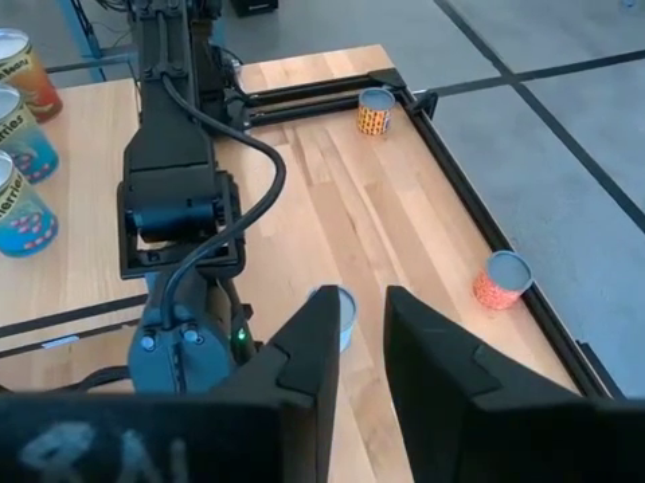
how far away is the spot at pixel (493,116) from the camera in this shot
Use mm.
2185 mm
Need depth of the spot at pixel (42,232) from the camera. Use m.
0.471 m
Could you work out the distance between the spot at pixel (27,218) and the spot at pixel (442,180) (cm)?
61.0 cm
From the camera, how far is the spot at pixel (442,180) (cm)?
75.9 cm
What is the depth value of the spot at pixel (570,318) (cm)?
156.1 cm
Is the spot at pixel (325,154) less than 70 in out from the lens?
yep
